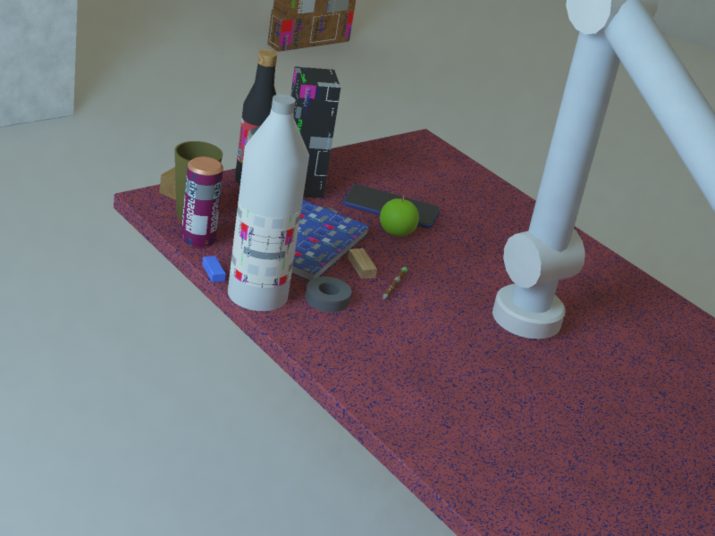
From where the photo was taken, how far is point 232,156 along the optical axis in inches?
139.97

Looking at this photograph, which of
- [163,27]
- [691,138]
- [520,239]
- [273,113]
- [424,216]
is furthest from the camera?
[163,27]

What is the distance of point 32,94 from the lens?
11.458 ft

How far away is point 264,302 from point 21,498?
0.827 meters

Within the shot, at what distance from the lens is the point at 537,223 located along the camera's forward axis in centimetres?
170.3

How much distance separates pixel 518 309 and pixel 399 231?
0.267 meters

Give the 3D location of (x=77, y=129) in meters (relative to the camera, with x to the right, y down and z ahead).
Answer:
(-0.824, -0.406, 3.546)

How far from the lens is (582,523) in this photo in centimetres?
144.6

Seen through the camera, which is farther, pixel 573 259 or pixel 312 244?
pixel 312 244

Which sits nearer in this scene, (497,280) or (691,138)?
(691,138)

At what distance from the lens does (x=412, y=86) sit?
4.219 meters

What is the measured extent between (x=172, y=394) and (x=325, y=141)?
84.4 centimetres

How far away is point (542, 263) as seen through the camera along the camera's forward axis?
169.5 centimetres

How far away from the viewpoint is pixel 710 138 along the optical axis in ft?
4.610

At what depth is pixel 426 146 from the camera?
7.448 ft

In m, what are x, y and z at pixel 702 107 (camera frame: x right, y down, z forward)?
(0.409, -0.190, 1.429)

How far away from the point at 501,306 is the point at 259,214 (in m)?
0.391
